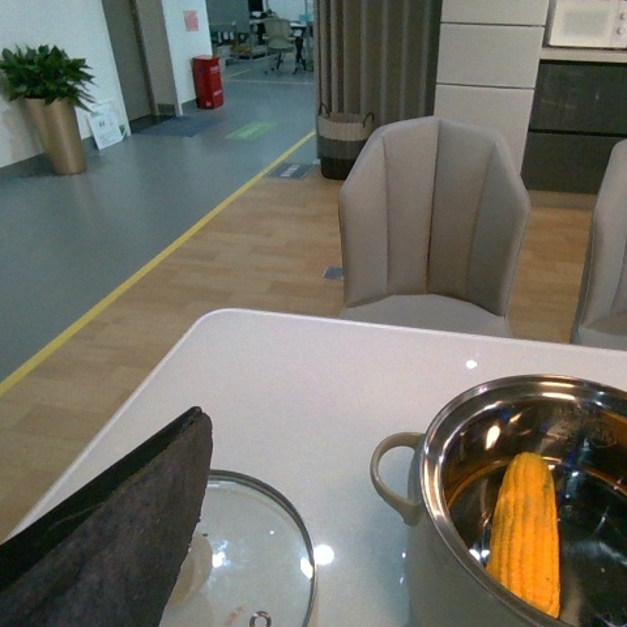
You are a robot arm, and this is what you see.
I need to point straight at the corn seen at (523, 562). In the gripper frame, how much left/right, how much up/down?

Move 3.9 in right and 10.7 in down.

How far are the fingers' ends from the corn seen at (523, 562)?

I'd put it at 13.0 in.

